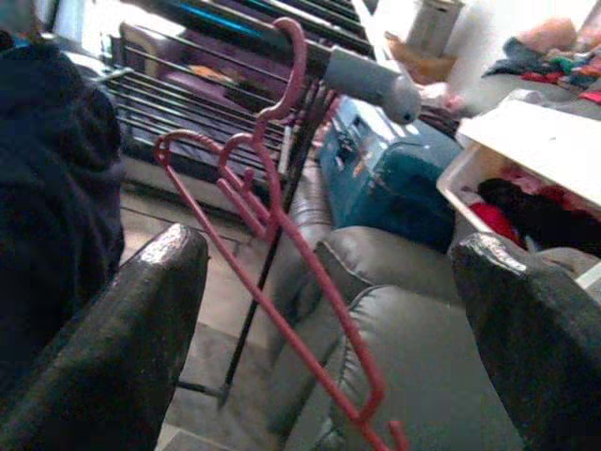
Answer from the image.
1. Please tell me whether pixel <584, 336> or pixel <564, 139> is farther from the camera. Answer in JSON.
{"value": "pixel <564, 139>"}
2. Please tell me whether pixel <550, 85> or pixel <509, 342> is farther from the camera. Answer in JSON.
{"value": "pixel <550, 85>"}
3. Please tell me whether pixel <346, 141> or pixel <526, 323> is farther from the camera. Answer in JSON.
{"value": "pixel <346, 141>"}
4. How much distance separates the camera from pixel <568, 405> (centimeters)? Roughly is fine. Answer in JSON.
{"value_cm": 6}
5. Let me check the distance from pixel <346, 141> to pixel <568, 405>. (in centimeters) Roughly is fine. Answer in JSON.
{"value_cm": 96}
